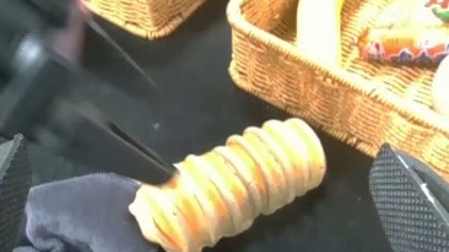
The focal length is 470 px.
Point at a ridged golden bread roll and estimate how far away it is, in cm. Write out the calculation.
Position in the image: (229, 186)
Edges: (140, 231), (319, 141)
Size in pixels = √((319 − 140)² + (231 − 141)²) = 200 px
Actual size ≈ 13.7 cm
Distance = focal length × actual size ÷ size in pixels = 470 × 13.7 ÷ 200 = 32.2 cm
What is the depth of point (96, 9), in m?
0.472
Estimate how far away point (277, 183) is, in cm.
31.0
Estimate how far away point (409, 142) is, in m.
0.315
